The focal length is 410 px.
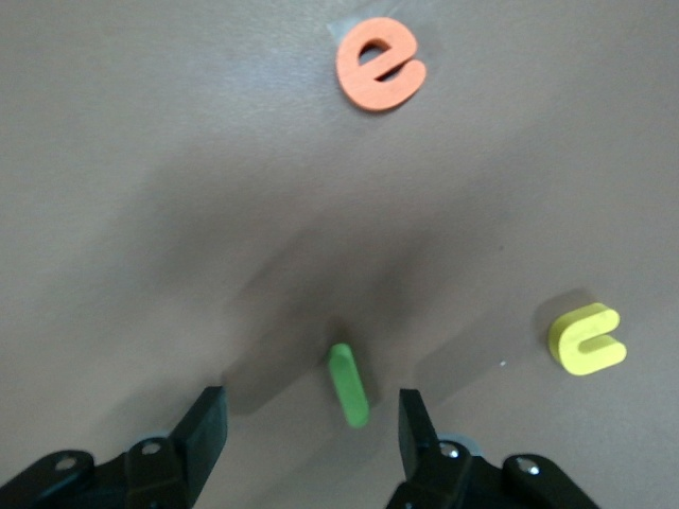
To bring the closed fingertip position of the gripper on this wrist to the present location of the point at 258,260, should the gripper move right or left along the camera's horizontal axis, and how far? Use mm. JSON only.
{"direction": "left", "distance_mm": 18}

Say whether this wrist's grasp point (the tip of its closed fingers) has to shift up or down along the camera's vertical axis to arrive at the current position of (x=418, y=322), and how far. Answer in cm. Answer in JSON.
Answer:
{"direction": "up", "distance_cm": 3.5}

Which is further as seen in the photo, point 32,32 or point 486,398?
point 486,398

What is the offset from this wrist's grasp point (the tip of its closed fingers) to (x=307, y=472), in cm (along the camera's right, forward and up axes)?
(-0.4, 0.3, -2.9)

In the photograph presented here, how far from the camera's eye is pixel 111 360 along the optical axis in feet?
0.490

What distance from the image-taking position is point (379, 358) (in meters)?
0.155

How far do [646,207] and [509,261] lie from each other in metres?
0.052

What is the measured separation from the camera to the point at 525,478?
0.321ft

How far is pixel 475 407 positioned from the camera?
16.3 centimetres

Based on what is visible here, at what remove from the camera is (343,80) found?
0.398 feet

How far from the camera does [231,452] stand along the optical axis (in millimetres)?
163

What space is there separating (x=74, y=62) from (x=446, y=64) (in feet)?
0.375

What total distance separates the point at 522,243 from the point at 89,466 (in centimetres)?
14.7

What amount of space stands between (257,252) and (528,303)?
0.101 meters

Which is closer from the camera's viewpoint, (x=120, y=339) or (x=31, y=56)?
(x=31, y=56)

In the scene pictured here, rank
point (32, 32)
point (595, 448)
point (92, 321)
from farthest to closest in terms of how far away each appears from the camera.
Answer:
1. point (595, 448)
2. point (92, 321)
3. point (32, 32)

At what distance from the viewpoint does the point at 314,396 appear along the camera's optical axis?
0.158 meters

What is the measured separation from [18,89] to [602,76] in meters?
0.184

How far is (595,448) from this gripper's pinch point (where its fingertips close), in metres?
0.119

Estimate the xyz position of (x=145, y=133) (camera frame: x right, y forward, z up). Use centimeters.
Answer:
(-6.2, 13.0, 3.9)

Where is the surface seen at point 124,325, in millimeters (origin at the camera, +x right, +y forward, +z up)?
(-78, 146, -25)

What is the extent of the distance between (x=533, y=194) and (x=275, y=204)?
89 millimetres

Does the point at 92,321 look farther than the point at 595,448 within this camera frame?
No

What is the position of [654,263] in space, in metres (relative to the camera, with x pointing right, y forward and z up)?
(0.116, 0.151, -0.003)

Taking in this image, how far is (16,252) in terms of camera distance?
0.451 feet

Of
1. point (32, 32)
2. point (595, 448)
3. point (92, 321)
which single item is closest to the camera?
point (32, 32)

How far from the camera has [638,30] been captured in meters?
0.129
